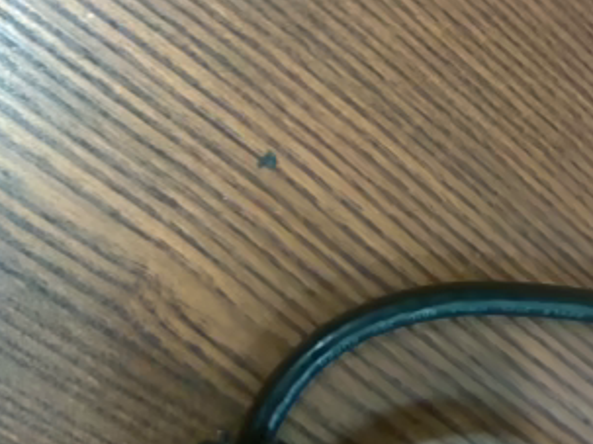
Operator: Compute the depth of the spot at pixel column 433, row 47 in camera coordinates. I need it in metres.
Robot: 0.11m
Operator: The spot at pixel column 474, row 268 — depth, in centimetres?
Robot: 11cm
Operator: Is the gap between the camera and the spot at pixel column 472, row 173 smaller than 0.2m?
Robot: yes
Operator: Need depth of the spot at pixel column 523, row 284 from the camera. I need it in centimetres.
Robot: 11cm
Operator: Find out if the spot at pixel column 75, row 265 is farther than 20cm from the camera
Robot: no
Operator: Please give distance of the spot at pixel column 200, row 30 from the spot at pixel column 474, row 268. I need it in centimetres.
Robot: 6cm
